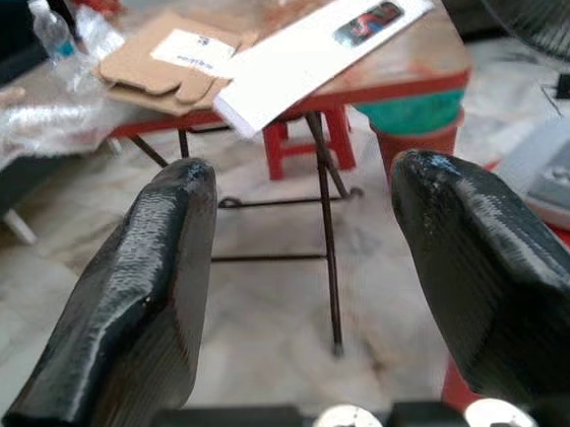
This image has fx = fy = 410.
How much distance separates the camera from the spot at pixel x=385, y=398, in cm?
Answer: Maybe 85.8 centimeters.
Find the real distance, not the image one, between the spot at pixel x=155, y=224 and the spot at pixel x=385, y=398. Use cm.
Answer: Roughly 90.9 centimeters in a straight line.
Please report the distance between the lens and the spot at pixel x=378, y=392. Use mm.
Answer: It's roughly 869 millimeters from the lens.
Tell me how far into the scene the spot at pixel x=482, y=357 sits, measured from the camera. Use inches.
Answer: Looks like 2.7 inches.
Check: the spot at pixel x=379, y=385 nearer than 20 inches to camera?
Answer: No
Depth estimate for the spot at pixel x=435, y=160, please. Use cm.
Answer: Close to 8.6 centimeters.
